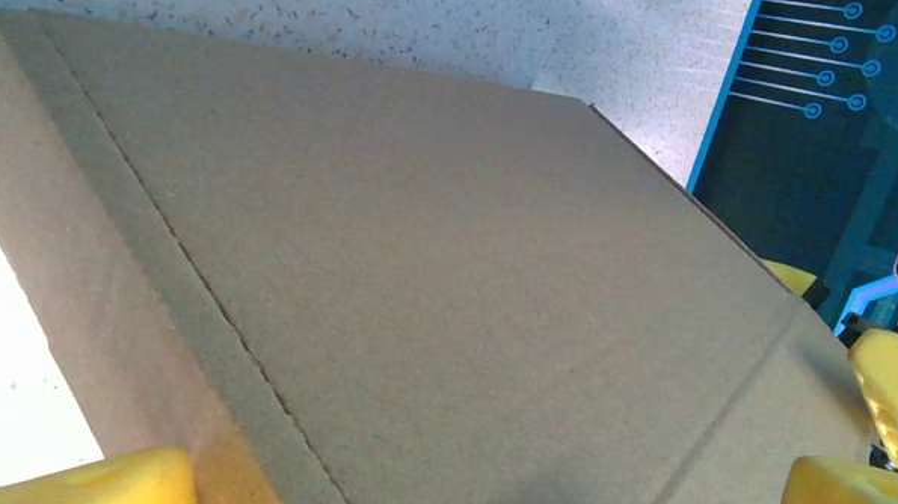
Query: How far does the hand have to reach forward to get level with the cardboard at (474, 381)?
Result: 25 millimetres.
